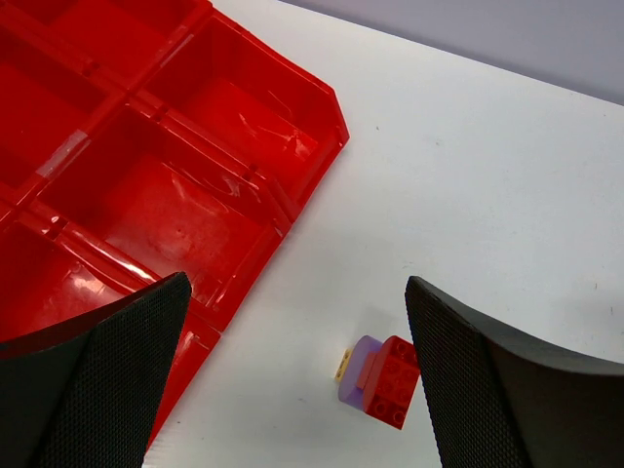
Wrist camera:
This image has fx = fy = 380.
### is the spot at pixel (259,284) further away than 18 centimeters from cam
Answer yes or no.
Yes

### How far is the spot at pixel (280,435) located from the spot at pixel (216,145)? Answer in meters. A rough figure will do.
0.27 meters

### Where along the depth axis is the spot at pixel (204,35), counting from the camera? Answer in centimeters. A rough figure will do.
35 centimeters

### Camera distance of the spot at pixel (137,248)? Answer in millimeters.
356 millimeters

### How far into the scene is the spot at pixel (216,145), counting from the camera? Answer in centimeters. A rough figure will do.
32 centimeters

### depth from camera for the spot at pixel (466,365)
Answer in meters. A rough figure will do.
0.09 meters

